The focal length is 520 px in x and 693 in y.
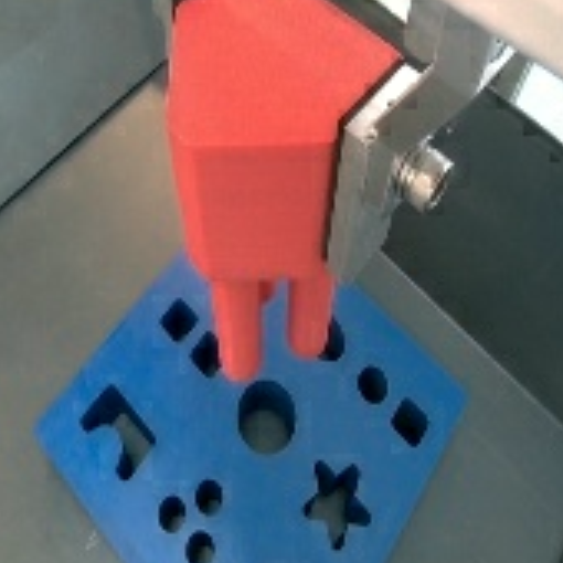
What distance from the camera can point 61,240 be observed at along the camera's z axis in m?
0.477

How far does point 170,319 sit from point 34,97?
0.236m

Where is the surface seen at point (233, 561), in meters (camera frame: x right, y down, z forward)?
(-0.032, 0.138, 0.340)

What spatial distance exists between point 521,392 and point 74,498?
0.376m

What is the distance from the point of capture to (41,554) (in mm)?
376

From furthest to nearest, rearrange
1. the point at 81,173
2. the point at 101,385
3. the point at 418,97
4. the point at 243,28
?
the point at 81,173, the point at 101,385, the point at 243,28, the point at 418,97

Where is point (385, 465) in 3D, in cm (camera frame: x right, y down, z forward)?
(7.3, 9.8, 37.3)

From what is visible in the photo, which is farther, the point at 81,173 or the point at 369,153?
the point at 81,173

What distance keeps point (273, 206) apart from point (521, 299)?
0.365 m

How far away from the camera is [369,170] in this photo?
0.355 ft

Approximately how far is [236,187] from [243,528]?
272 mm

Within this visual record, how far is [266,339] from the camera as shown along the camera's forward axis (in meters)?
0.401

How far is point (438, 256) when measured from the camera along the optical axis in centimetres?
46.4

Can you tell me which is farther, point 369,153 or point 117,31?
point 117,31

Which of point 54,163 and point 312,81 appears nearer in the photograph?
point 312,81

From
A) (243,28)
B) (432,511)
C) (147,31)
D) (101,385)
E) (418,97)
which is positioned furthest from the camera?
(147,31)

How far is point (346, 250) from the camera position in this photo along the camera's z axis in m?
0.126

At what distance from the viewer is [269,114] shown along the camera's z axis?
0.112 metres

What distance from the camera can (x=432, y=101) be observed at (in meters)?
0.102

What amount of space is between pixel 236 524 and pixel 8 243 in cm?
30.0

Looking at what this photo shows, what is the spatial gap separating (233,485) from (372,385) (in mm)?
128

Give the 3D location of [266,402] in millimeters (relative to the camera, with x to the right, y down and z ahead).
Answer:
(-13, 73, 422)

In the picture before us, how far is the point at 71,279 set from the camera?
463 millimetres
